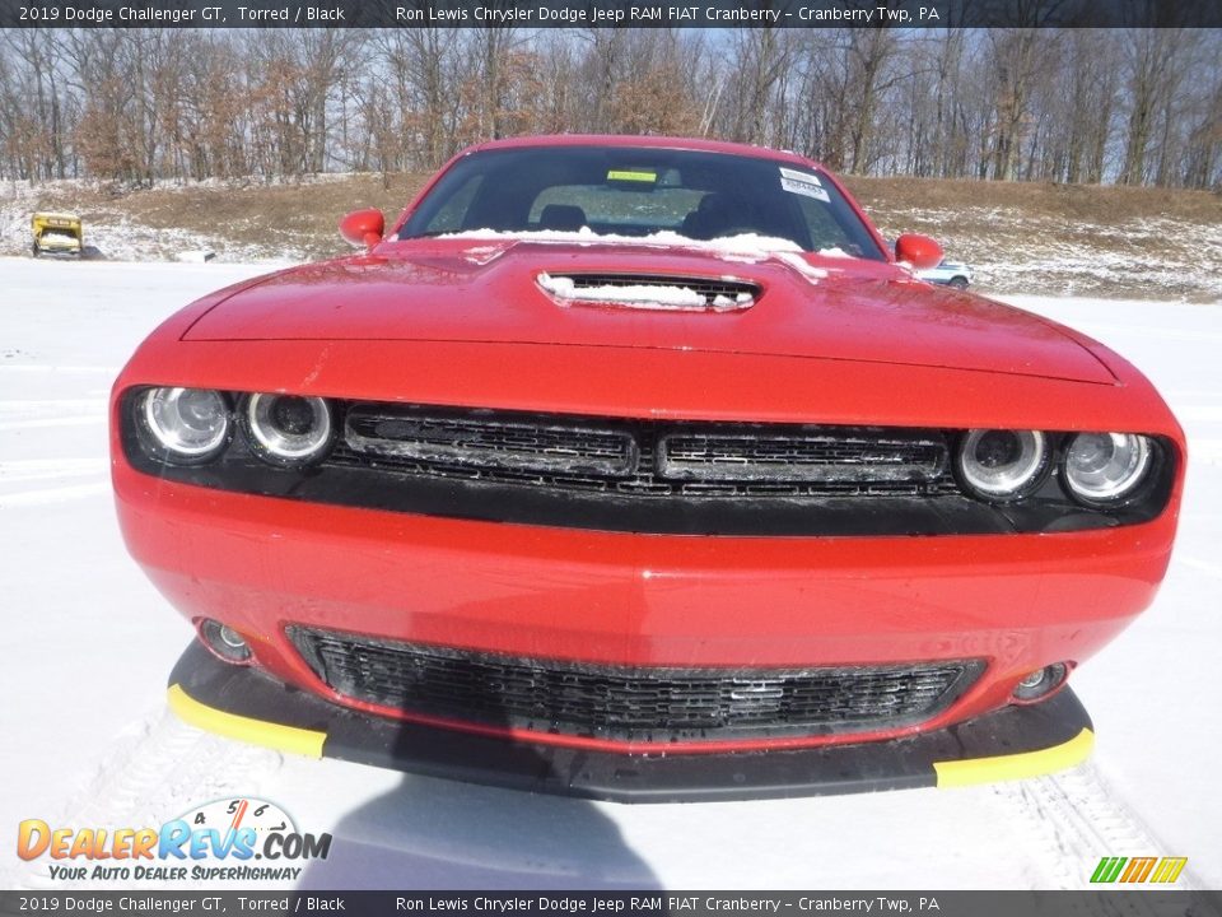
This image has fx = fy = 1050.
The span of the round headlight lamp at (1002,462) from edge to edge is 16 cm.
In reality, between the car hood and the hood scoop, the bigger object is the car hood.
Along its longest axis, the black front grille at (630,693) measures 117 cm.
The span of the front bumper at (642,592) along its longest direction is 162 cm.
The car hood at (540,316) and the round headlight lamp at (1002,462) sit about 87 cm from each other.
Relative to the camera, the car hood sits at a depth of 183 cm.
